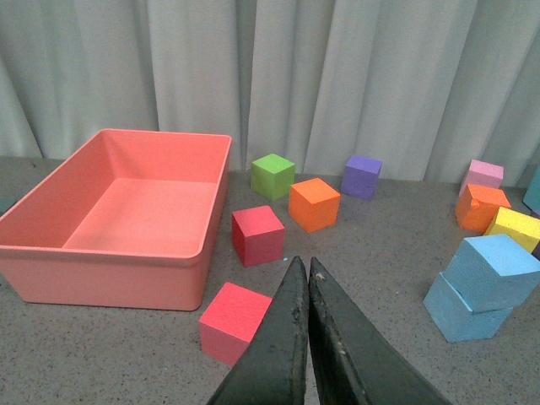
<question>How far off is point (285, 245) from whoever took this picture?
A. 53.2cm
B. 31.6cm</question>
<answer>A</answer>
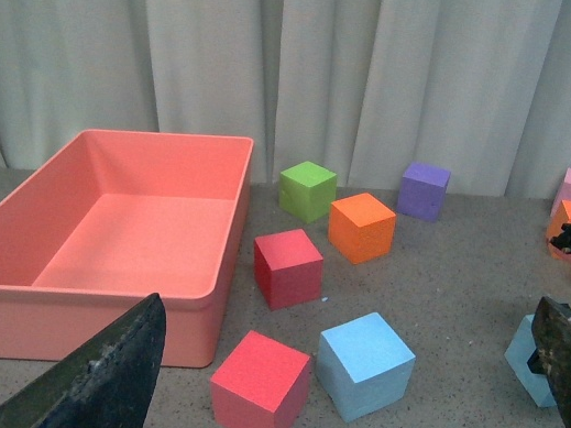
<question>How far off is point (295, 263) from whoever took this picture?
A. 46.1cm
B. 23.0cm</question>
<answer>A</answer>
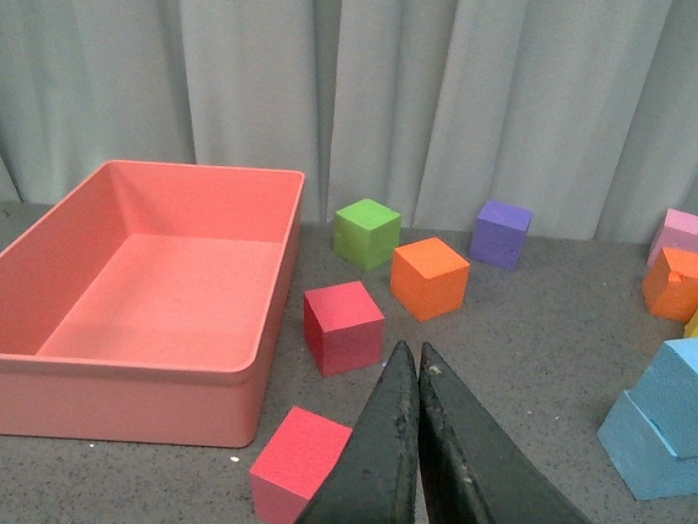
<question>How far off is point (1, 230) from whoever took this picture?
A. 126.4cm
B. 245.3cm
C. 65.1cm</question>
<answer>C</answer>
